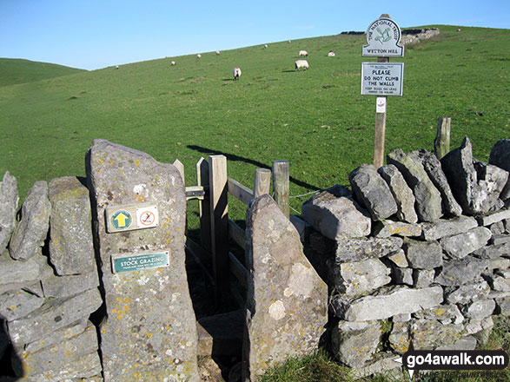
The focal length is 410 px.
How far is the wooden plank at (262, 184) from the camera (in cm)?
458.2
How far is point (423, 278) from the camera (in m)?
4.211
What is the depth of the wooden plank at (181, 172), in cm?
585.5
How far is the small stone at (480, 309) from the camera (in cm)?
450.4
